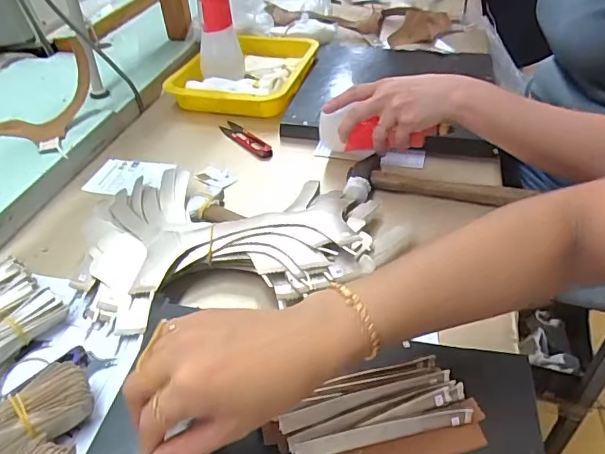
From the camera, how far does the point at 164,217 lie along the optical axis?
1.703 ft

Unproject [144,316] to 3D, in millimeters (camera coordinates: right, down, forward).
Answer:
(-140, 79, 437)

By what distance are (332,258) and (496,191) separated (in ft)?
0.772

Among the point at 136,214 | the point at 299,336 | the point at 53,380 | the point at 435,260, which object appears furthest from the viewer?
the point at 136,214

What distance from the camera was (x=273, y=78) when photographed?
0.787 meters

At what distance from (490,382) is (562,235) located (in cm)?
12.4

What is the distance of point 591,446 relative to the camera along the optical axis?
1.062 metres

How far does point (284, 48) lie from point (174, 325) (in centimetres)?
69.1

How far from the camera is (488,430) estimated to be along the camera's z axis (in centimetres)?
34.1

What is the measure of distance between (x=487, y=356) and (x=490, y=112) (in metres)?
0.286

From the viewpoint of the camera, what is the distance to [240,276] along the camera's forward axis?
47.8 cm

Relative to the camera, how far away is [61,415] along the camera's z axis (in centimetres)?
34.8

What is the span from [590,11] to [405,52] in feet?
1.075

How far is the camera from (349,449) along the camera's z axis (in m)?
0.324

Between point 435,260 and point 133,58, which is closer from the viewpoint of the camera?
point 435,260

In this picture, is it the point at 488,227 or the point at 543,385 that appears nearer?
the point at 488,227

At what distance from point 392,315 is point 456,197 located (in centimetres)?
29.6

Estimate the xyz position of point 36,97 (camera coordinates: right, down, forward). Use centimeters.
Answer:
(-41.5, -20.2, 77.1)

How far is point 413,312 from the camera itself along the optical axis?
0.317 m

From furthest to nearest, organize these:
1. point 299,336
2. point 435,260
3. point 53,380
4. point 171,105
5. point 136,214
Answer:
point 171,105 → point 136,214 → point 53,380 → point 435,260 → point 299,336

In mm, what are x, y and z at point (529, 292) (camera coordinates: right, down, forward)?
(156, 45, 339)

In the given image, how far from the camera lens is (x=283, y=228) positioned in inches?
18.65
